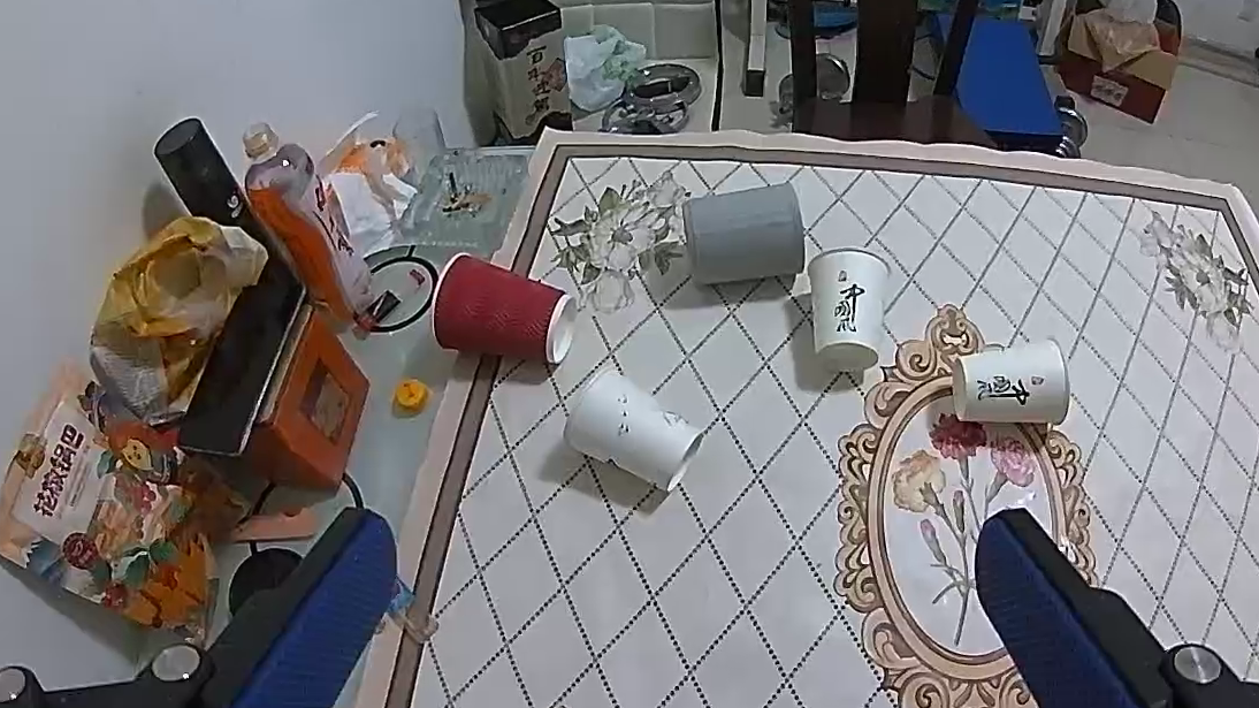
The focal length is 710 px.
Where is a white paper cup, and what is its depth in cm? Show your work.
Pixel: (615, 421)
Opposite edges: (574, 398), (690, 463)
Size in pixels = sqrt((690 - 574)^2 + (463 - 398)^2) = 133 px
Physical size ≈ 9.9 cm
Depth = focal length * physical size / size in pixels = 710 * 9.9 / 133 = 52.8 cm
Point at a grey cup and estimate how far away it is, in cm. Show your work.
Pixel: (742, 235)
Opposite edges: (687, 242), (802, 229)
Size in pixels = sqrt((802 - 687)^2 + (242 - 229)^2) = 116 px
Physical size ≈ 10.2 cm
Depth = focal length * physical size / size in pixels = 710 * 10.2 / 116 = 62.4 cm
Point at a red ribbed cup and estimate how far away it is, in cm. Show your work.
Pixel: (487, 307)
Opposite edges: (497, 354), (512, 272)
Size in pixels = sqrt((512 - 497)^2 + (354 - 272)^2) = 83 px
Physical size ≈ 7.1 cm
Depth = focal length * physical size / size in pixels = 710 * 7.1 / 83 = 60.7 cm
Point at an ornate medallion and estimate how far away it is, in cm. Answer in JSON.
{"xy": [921, 473], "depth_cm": 53.6}
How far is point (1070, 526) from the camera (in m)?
0.490
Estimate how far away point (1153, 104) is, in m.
1.920
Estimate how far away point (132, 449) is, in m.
0.447
